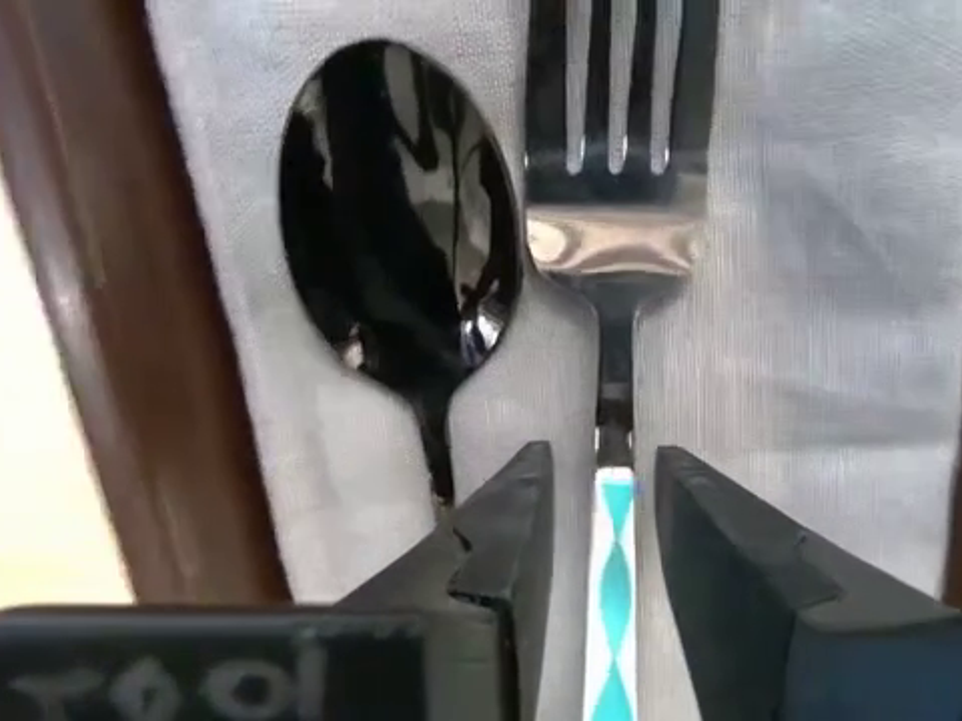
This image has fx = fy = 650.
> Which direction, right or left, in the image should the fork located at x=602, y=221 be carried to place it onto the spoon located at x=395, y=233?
Left.
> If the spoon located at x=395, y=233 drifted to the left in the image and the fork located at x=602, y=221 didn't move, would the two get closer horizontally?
No.
